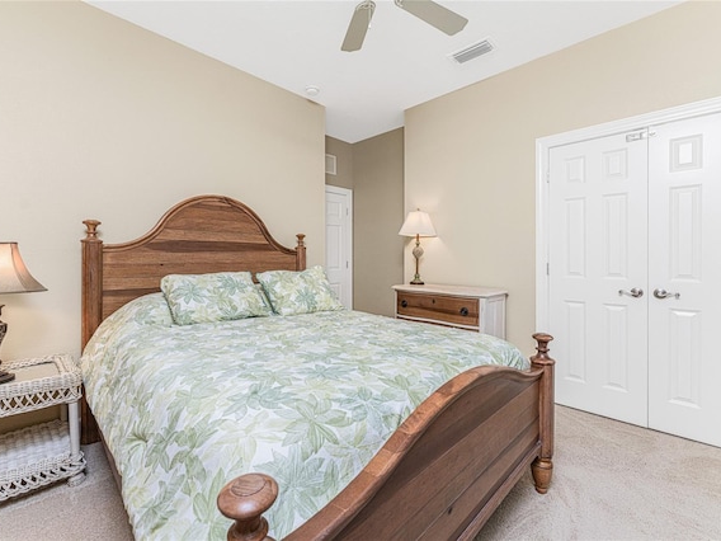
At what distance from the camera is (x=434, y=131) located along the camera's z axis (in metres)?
3.70

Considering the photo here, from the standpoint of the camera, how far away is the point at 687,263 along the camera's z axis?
2351 mm

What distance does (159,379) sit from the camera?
1349 mm

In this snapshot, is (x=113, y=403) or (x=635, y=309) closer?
(x=113, y=403)

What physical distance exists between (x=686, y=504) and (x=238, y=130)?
3.88m

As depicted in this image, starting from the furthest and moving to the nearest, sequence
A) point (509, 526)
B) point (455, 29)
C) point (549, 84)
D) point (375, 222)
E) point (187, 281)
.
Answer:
1. point (375, 222)
2. point (549, 84)
3. point (187, 281)
4. point (455, 29)
5. point (509, 526)

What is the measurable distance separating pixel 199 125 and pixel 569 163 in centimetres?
300

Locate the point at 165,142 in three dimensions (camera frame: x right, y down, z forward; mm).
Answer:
(-1495, -979, 2801)

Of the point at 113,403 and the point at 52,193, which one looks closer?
the point at 113,403

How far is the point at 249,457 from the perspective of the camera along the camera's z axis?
87cm

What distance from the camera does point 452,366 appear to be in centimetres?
143

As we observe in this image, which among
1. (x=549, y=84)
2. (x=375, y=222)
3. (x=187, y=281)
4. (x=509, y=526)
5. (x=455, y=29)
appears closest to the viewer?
(x=509, y=526)

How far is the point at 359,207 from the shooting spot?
4.99 m

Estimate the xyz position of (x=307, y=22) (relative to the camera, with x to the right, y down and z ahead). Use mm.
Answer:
(-370, -1743, 2547)

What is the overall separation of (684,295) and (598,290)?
0.50 meters

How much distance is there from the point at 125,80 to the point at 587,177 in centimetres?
349

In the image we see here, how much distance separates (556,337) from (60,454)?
11.0 ft

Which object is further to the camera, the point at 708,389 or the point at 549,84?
the point at 549,84

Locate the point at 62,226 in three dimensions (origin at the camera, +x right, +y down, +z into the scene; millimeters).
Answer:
(-1908, -280, 2351)

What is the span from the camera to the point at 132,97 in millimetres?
2633

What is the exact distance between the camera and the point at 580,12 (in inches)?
95.6

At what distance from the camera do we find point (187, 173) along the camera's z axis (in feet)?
9.59

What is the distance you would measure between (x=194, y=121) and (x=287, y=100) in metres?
1.00
